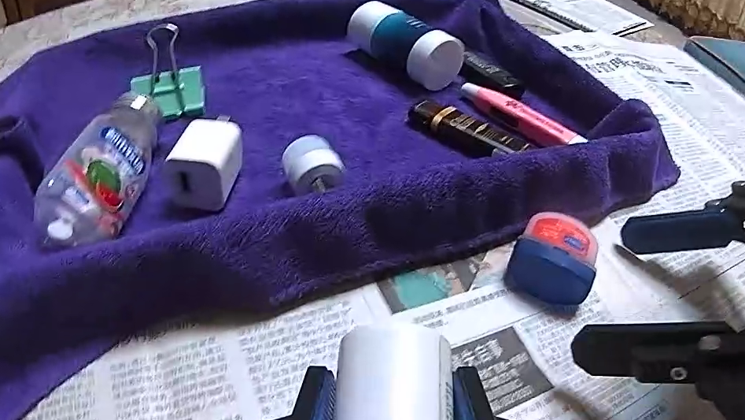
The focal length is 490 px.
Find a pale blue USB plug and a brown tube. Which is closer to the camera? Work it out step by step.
Pale blue USB plug: at (313, 161), depth ≈ 19.3 cm
Brown tube: at (469, 128), depth ≈ 24.4 cm
Comparison: 19.3 < 24.4
Answer: pale blue USB plug
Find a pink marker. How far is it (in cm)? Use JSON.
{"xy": [520, 114], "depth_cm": 26.1}
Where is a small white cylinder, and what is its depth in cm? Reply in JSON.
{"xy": [394, 403], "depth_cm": 9.9}
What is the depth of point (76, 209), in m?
0.159
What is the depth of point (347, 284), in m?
0.186
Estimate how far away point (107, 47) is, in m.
0.252
